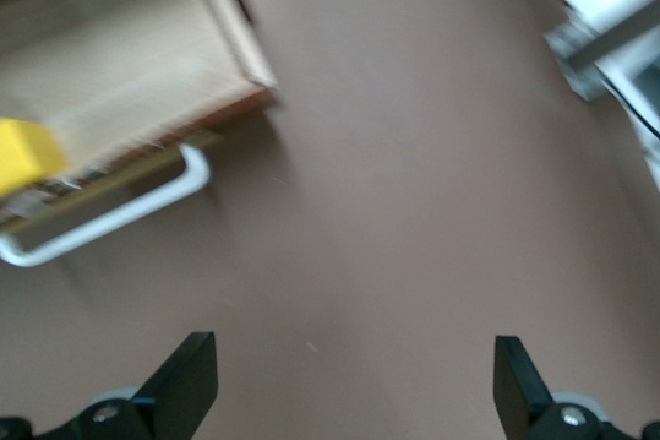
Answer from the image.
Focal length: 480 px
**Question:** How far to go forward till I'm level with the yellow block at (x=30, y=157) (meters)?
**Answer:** 0.204m

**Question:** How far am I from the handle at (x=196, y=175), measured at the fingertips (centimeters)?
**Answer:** 39.4cm

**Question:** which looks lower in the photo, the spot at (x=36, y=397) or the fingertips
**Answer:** the spot at (x=36, y=397)

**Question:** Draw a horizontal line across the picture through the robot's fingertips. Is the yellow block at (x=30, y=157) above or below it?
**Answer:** above

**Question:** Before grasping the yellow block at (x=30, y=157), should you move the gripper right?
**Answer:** no

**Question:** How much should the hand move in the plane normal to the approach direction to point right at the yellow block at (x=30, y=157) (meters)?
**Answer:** left: 0.263m / up: 0.050m

